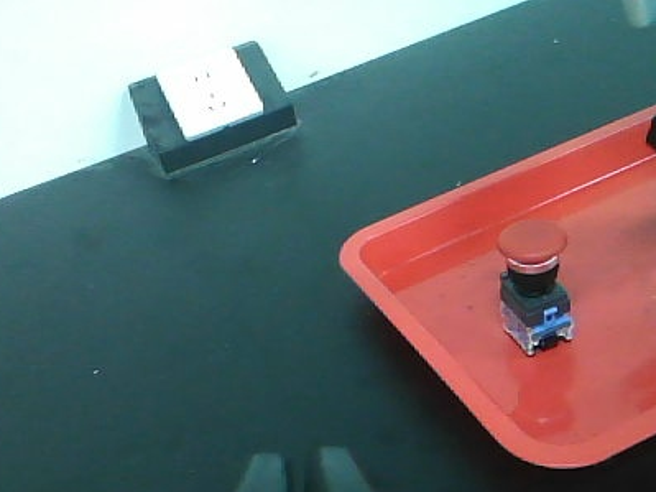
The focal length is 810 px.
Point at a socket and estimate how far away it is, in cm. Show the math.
Pixel: (206, 109)
Opposite edges: (143, 132), (278, 84)
Size in pixels = √((278 − 143)² + (132 − 84)²) = 143 px
True size ≈ 14.5 cm
Distance = focal length × true size ÷ size in pixels = 810 × 14.5 ÷ 143 = 82.1 cm
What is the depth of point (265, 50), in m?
0.878
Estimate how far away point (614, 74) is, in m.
0.764
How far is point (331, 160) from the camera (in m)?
0.760
